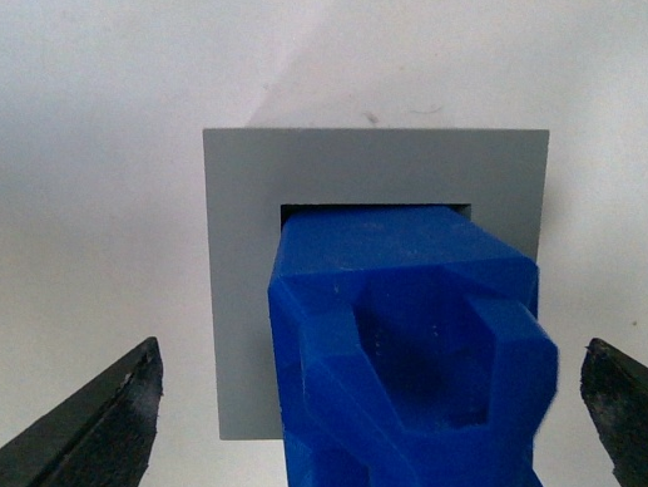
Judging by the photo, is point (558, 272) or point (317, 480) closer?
point (317, 480)

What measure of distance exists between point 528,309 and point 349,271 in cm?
3.0

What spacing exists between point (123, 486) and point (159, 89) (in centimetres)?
16.4

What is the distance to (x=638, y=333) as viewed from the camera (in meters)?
0.24

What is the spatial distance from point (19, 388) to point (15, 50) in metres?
0.15

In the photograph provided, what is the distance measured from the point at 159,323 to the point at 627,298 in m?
0.22

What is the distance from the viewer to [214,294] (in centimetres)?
14.0

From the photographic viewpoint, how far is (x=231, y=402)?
0.483ft

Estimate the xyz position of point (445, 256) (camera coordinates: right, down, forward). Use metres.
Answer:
(0.022, 0.002, 0.089)

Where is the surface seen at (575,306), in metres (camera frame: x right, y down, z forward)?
(0.118, 0.030, 0.233)

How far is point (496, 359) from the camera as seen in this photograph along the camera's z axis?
0.07 meters

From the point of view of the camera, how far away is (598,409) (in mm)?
95

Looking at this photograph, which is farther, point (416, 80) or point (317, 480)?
point (416, 80)

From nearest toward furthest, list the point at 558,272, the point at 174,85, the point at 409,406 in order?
the point at 409,406 < the point at 174,85 < the point at 558,272

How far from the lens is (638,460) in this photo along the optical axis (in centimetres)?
8.5

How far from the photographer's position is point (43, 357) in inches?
8.80

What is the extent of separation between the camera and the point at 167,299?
22.2cm

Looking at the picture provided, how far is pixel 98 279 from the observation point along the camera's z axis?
0.22 metres

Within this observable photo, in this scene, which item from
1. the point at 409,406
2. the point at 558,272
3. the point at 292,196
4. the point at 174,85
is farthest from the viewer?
the point at 558,272

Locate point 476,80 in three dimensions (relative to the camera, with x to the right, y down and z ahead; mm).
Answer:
(65, -69, 212)

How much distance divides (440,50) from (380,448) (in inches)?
7.25

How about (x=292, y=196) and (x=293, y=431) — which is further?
(x=292, y=196)
